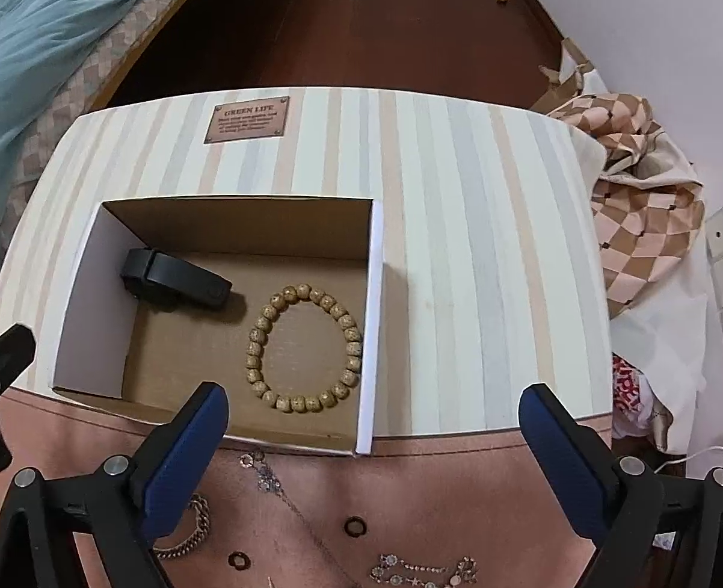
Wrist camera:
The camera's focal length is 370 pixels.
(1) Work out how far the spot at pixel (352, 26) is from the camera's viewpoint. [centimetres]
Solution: approximately 103.3 centimeters
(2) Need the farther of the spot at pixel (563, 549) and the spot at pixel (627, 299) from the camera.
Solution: the spot at pixel (627, 299)
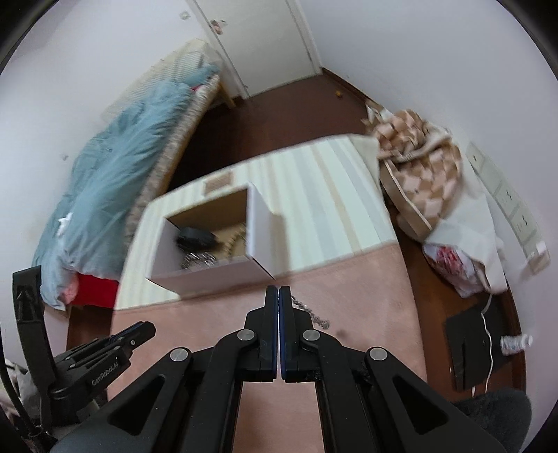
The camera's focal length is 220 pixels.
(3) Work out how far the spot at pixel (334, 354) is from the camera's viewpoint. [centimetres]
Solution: approximately 6.7 centimeters
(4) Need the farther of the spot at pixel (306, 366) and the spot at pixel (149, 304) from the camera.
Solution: the spot at pixel (149, 304)
